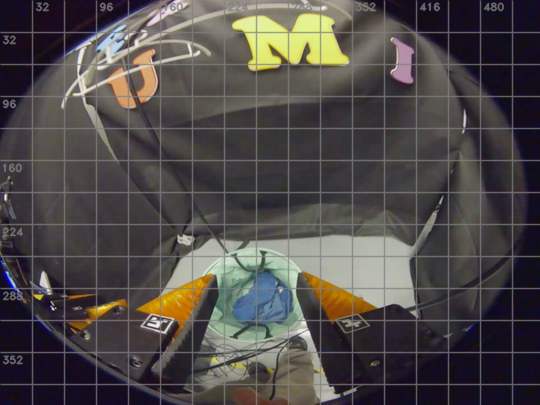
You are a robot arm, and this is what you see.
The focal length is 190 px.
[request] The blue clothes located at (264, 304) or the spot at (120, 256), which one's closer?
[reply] The blue clothes located at (264, 304) sits closer.
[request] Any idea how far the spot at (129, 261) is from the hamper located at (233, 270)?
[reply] Estimated: 779 mm.
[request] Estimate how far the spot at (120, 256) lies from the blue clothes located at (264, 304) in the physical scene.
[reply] Roughly 876 mm in a straight line.
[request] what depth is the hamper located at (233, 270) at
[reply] The hamper located at (233, 270) sits about 562 mm away.
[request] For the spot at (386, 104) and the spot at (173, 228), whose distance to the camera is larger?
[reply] That would be the spot at (173, 228).
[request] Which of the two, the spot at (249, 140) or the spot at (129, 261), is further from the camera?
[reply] The spot at (129, 261), by depth.
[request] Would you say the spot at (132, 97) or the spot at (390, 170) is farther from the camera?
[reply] Farther: the spot at (390, 170)
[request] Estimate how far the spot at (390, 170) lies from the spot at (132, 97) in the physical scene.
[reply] It's about 1247 mm.
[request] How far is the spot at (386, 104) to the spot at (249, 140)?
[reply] About 594 mm.
